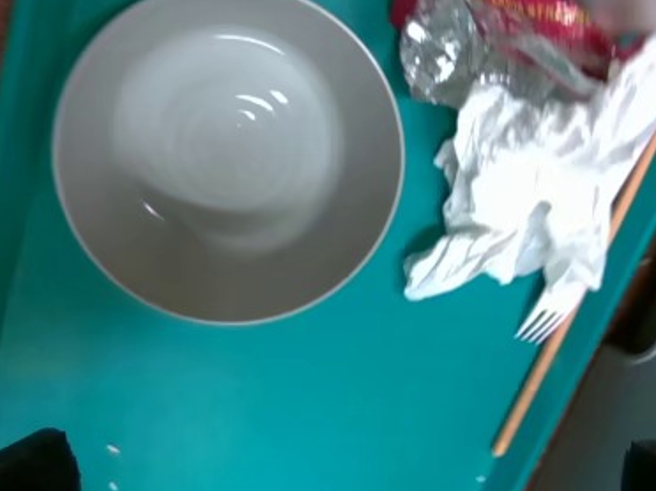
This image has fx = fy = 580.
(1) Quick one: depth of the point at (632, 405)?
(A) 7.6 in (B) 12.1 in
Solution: B
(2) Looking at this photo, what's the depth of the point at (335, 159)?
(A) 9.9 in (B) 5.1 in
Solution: A
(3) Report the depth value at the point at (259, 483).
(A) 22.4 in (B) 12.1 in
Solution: B
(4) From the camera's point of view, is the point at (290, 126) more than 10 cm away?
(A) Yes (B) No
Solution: A
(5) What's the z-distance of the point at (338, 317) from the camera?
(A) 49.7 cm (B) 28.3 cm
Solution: B
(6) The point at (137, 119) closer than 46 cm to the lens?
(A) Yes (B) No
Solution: A
